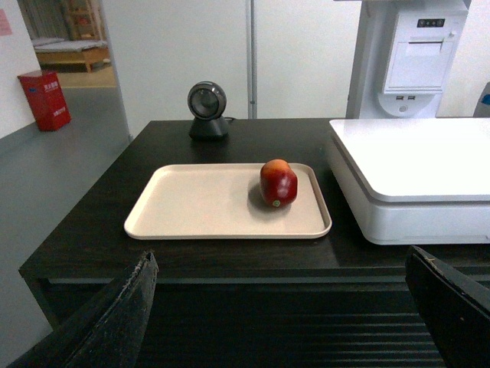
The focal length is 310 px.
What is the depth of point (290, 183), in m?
0.472
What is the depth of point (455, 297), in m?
0.078
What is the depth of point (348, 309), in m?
0.402
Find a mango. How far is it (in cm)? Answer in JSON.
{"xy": [277, 182], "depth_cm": 46.6}
